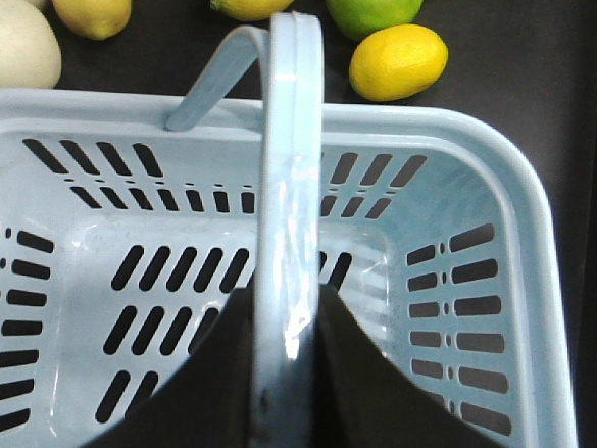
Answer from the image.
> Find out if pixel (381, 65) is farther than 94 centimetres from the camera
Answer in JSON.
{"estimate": false}
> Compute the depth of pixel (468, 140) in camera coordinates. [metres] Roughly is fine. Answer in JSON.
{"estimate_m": 0.22}
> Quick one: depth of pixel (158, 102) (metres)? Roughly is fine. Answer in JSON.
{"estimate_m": 0.21}
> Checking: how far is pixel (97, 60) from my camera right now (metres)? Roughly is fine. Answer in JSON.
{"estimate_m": 0.41}
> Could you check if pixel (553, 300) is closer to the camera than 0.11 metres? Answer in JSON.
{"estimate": false}
